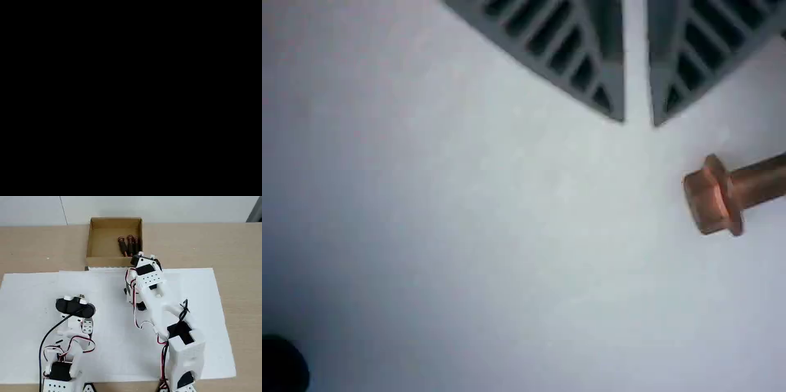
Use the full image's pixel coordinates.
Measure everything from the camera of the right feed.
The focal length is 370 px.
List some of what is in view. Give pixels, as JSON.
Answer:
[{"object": "copper bolt", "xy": [732, 192]}]

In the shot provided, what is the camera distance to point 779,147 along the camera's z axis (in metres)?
0.217

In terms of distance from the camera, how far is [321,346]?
0.598ft

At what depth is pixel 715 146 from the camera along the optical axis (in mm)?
220
